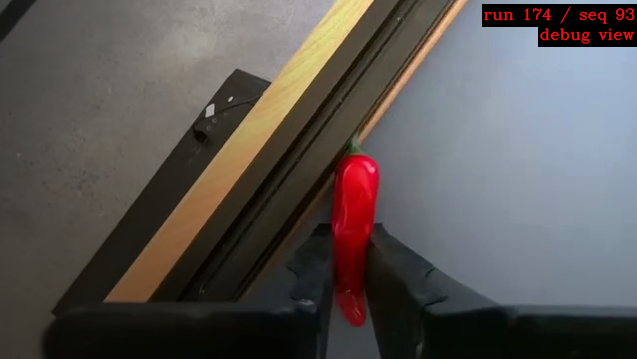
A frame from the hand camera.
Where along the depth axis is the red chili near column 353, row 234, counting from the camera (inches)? About 3 in
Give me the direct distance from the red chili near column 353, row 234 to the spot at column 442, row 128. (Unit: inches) About 2 in
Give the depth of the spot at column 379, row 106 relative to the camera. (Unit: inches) About 4 in
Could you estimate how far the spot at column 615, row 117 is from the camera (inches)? About 4 in
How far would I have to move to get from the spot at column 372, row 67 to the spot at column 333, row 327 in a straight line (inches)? About 3 in
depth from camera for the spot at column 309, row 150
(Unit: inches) About 3 in
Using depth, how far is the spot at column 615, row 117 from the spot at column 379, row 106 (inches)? About 3 in
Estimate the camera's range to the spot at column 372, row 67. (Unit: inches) About 4 in
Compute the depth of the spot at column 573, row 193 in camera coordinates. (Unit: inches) About 4 in
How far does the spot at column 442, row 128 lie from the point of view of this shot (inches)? About 4 in
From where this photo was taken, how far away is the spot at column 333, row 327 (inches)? About 4 in
